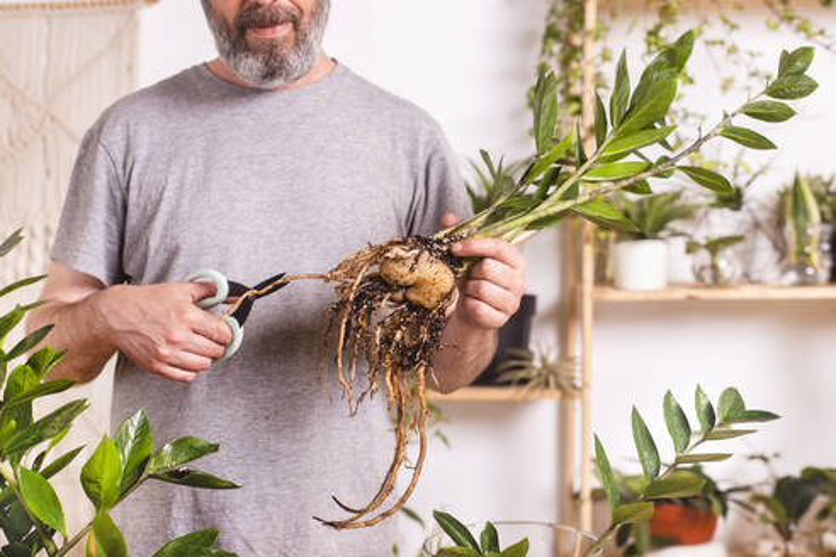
the white plant pot seen at (641,265) width estimate ... 10 centimetres
the scissors seen at (235,291) width across ... 7 centimetres
the short sleeve seen at (92,214) depth from viewpoint ... 155 centimetres
